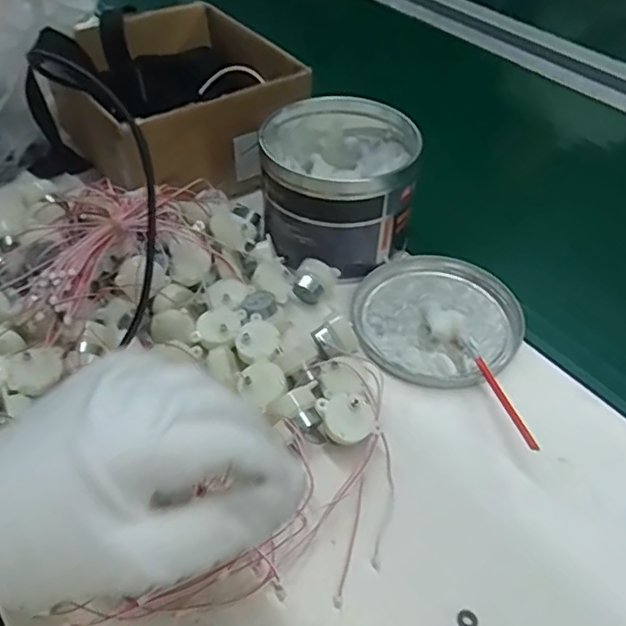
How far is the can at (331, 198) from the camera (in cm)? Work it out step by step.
Opposite edges: (343, 96), (343, 278)
Physical span ≈ 15.6 cm
Span in pixels = 278 - 96 = 182 px
Focal length ≈ 600 px
Depth = focal length * physical span / span in pixels = 600 * 15.6 / 182 = 51.4 cm
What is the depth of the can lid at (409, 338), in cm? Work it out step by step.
Opposite edges: (351, 320), (525, 320)
Physical span ≈ 13.8 cm
Span in pixels = 525 - 351 = 174 px
Depth = focal length * physical span / span in pixels = 600 * 13.8 / 174 = 47.6 cm
